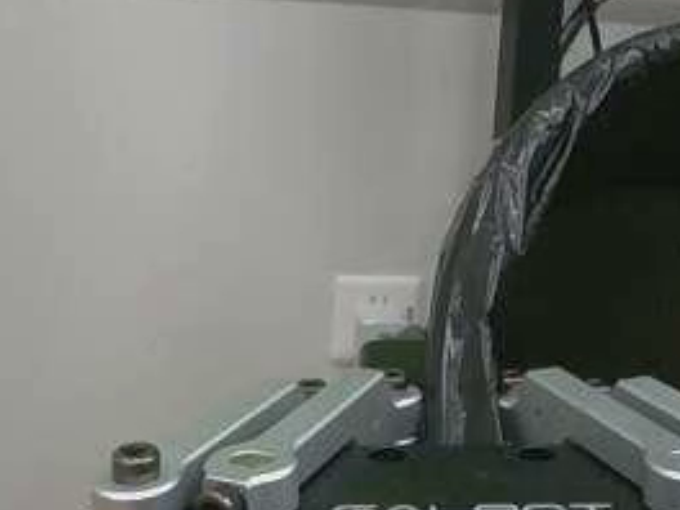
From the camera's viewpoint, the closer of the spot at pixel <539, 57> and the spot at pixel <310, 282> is the spot at pixel <539, 57>.
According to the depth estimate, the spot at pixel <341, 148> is 0.963m from the camera.
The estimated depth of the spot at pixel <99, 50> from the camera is 0.906m.
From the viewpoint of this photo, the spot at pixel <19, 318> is 0.944m away.
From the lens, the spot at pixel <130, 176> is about 0.934m away.
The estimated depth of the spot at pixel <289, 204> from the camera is 0.966m.
